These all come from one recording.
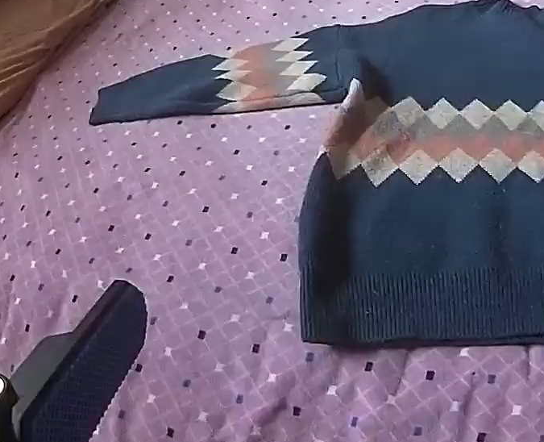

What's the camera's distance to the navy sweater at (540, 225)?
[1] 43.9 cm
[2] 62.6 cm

1

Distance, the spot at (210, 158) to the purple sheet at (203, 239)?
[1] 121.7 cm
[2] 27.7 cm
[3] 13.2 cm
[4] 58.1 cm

3

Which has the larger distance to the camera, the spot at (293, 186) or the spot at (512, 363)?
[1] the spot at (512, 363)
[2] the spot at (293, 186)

2

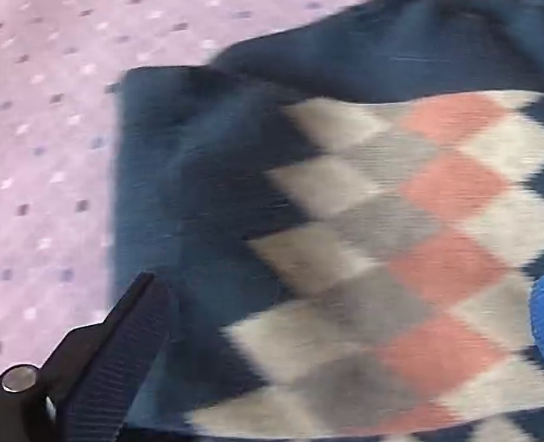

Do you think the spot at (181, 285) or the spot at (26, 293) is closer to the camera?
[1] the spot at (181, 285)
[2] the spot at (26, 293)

1

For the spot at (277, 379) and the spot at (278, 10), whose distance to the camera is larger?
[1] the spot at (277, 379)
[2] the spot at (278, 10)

2

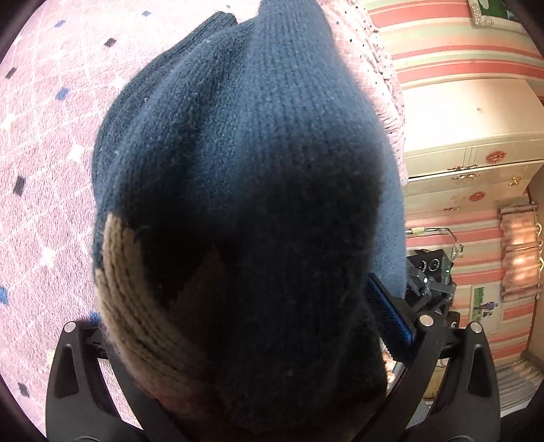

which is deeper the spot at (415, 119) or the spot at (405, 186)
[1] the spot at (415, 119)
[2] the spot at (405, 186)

2

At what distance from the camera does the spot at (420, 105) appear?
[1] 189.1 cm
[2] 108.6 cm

2

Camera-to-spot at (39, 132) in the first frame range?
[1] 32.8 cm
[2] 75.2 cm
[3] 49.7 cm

2

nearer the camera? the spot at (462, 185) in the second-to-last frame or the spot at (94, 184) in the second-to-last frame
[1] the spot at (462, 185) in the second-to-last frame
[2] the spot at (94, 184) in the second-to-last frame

1

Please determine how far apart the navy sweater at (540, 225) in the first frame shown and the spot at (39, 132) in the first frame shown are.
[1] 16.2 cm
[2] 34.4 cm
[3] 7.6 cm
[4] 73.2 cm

4

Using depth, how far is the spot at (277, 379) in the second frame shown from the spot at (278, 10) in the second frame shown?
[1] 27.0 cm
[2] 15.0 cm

1

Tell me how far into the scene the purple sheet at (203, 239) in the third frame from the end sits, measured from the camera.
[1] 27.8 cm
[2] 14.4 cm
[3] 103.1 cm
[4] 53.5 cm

4

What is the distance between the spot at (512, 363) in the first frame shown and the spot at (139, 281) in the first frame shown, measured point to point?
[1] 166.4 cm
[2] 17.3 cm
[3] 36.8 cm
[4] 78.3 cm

3

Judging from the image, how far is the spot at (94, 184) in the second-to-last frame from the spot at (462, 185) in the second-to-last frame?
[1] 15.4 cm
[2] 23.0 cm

2

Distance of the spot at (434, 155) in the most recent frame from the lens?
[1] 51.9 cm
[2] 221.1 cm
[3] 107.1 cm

3

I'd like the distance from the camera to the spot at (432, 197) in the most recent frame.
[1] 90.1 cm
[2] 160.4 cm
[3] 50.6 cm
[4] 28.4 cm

2

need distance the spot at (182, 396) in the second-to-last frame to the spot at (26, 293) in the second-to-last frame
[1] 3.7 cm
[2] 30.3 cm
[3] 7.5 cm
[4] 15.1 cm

4

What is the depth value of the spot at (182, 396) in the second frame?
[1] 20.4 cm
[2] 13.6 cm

1

